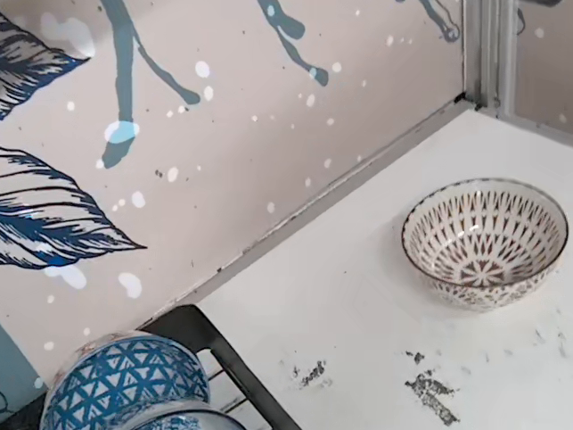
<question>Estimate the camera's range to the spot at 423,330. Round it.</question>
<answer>47 cm</answer>
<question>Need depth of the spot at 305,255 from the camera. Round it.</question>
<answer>57 cm</answer>
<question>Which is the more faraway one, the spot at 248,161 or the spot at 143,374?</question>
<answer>The spot at 248,161</answer>
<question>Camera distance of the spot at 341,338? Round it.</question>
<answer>49 cm</answer>
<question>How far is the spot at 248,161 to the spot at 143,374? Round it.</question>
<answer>28 cm</answer>
